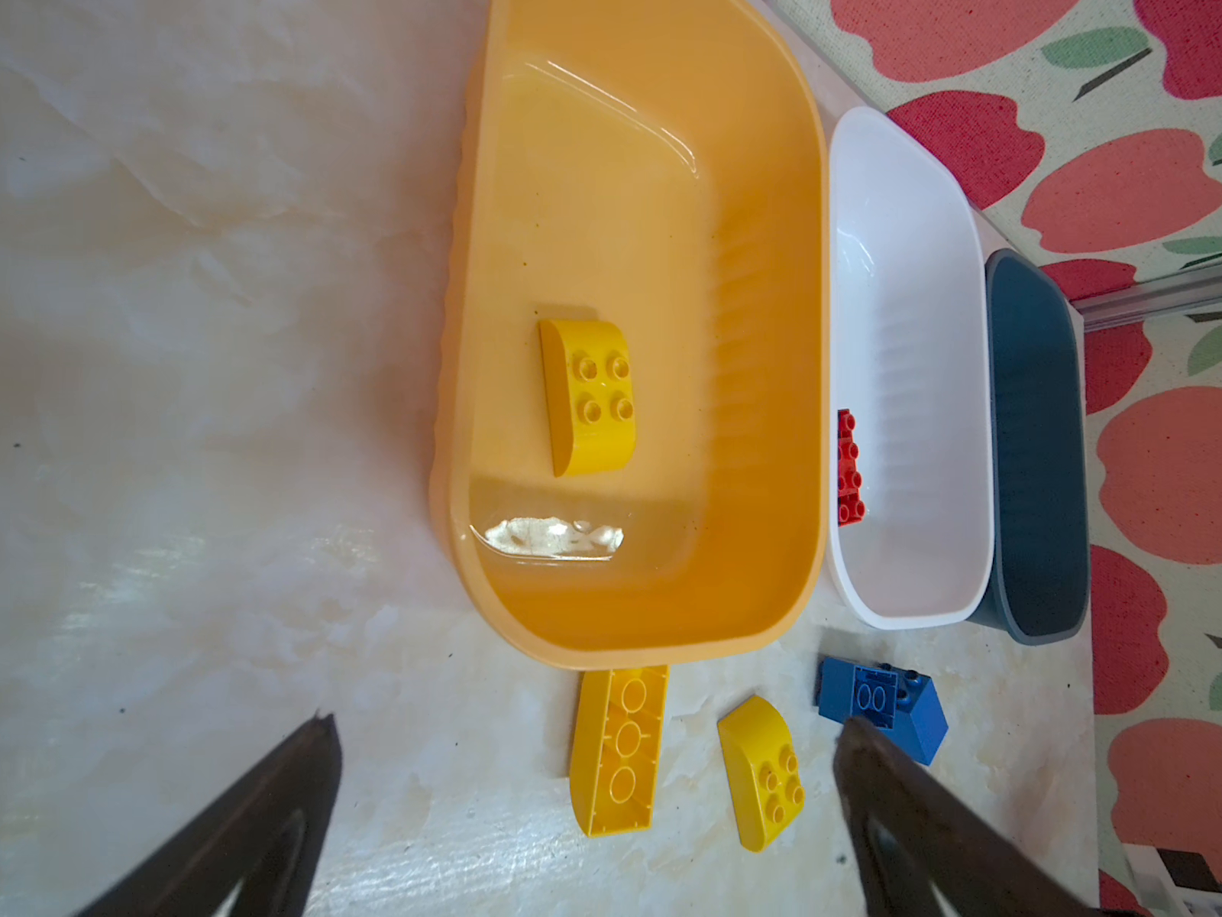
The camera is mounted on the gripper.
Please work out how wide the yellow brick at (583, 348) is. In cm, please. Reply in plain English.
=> I'd say 3.7 centimeters.
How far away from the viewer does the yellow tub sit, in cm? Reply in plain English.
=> About 25.6 centimeters from the camera.
